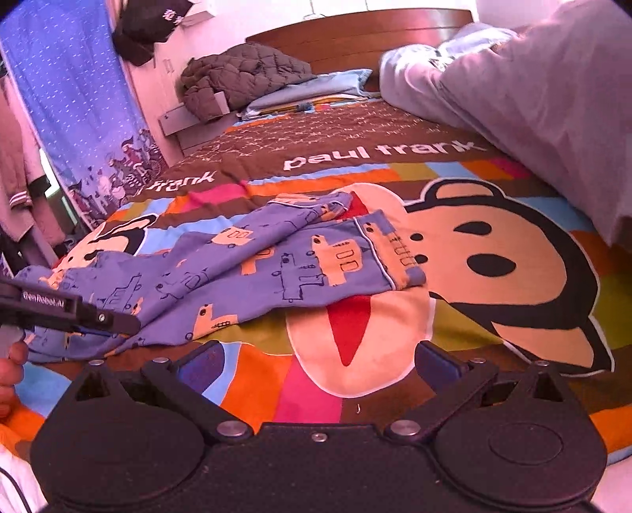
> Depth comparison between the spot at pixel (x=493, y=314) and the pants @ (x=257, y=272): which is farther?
the pants @ (x=257, y=272)
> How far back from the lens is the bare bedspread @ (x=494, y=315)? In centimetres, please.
19.0 centimetres
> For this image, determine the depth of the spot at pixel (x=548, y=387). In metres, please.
0.066 metres
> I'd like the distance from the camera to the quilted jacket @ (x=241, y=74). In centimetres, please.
121.9 centimetres
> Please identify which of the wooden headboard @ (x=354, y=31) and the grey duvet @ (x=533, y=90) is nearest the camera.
the grey duvet
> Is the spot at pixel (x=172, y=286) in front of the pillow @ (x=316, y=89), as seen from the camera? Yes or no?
yes
